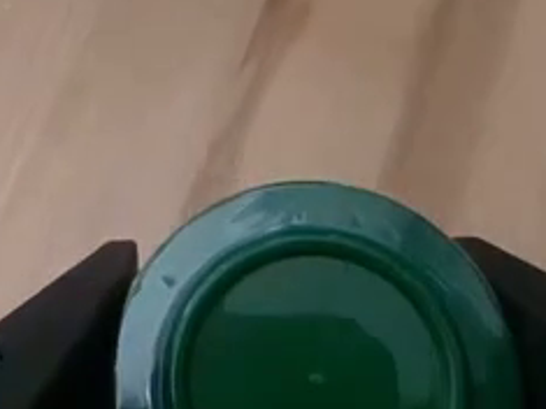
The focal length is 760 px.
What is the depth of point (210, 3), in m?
0.227
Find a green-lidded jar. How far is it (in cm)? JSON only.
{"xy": [317, 363], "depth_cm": 7.6}
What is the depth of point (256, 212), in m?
0.083
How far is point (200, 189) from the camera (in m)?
0.207
